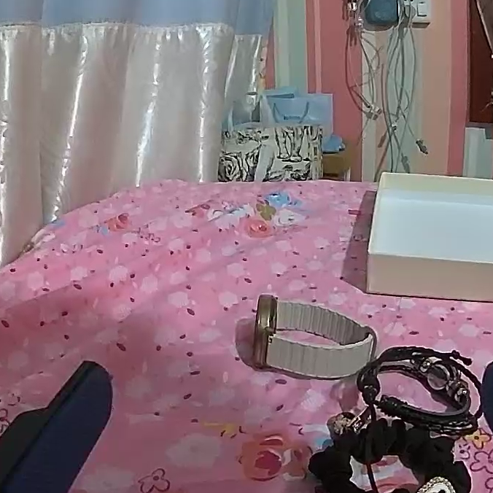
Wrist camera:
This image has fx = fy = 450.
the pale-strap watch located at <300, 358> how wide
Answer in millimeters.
71
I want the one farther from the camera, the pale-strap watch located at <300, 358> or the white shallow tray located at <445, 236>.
white shallow tray
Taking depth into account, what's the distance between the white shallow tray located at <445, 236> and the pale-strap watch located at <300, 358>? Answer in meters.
0.252
